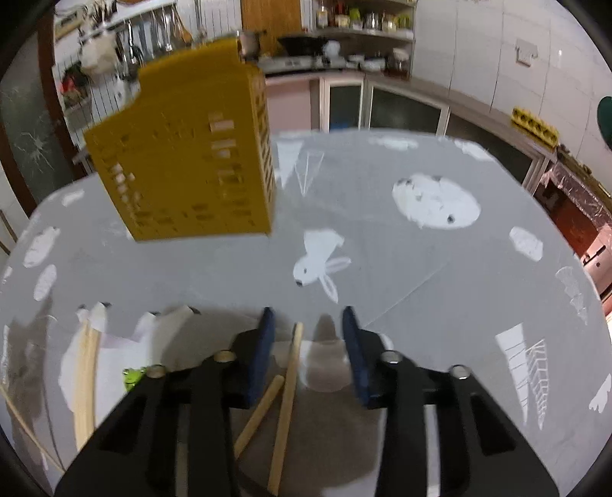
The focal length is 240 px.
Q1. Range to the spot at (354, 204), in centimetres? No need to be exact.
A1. I'd say 22 cm.

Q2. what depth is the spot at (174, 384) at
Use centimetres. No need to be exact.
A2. It's 6 cm away.

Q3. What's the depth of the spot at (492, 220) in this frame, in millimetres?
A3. Somewhere near 207 mm.

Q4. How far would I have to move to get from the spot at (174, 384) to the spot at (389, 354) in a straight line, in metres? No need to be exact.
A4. Estimated: 0.08 m.

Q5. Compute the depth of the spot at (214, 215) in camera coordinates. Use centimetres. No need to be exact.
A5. Depth: 18 cm.

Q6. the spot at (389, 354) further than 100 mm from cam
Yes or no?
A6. no

